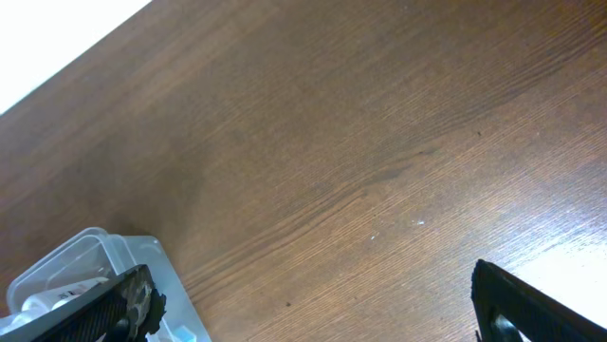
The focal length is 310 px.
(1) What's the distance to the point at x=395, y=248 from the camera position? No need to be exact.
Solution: About 35 centimeters.
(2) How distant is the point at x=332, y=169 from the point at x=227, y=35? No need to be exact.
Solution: About 25 centimeters, straight-line.
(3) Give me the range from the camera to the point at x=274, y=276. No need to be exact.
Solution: The camera is 37 centimeters from the point at x=274, y=276.
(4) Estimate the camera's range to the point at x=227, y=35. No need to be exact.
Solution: About 44 centimeters.
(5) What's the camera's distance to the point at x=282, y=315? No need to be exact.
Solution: About 37 centimeters.
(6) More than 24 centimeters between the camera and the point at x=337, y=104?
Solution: Yes
